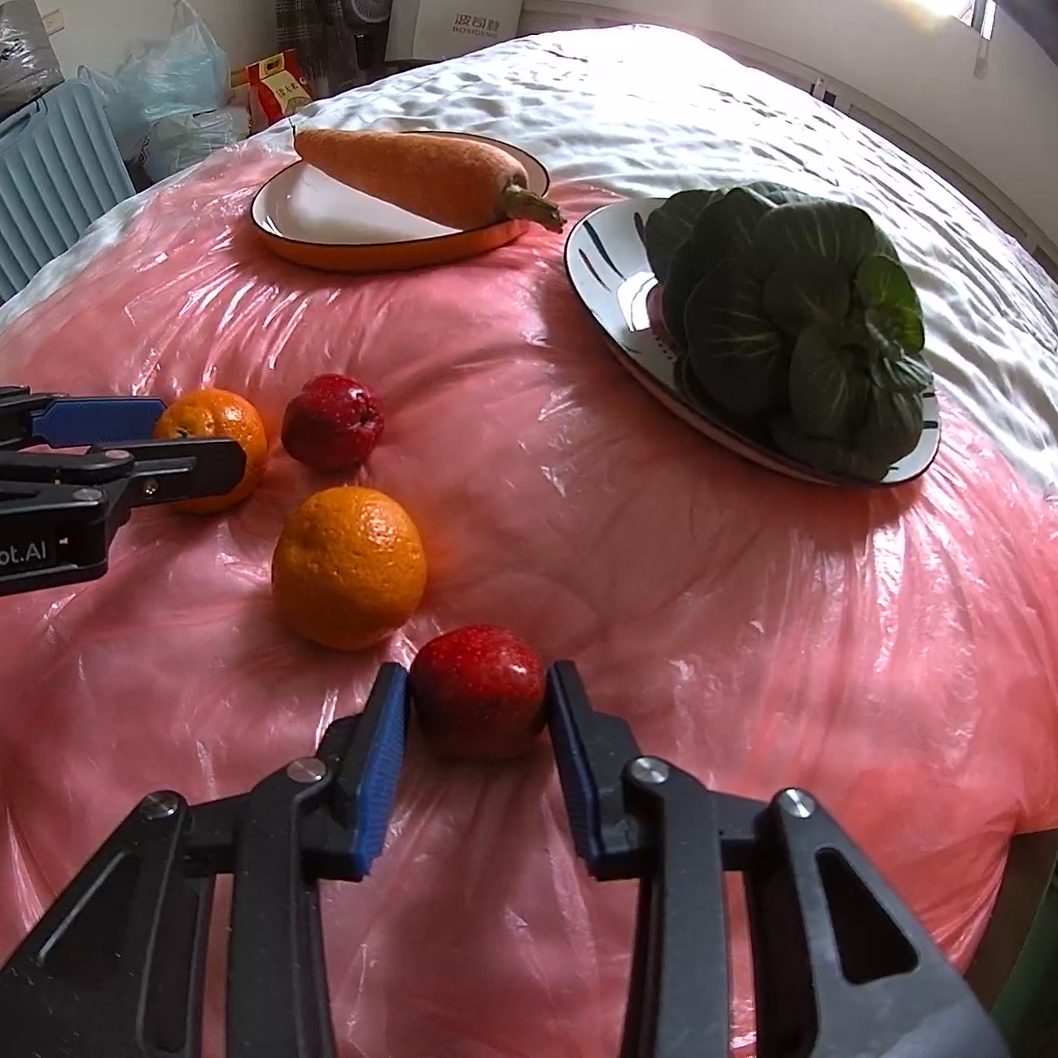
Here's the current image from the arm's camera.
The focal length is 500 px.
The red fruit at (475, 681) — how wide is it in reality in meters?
Probably around 0.030 metres.
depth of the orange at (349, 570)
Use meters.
I'd estimate 0.119 metres.
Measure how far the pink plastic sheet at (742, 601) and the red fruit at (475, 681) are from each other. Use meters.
About 0.081 metres apart.
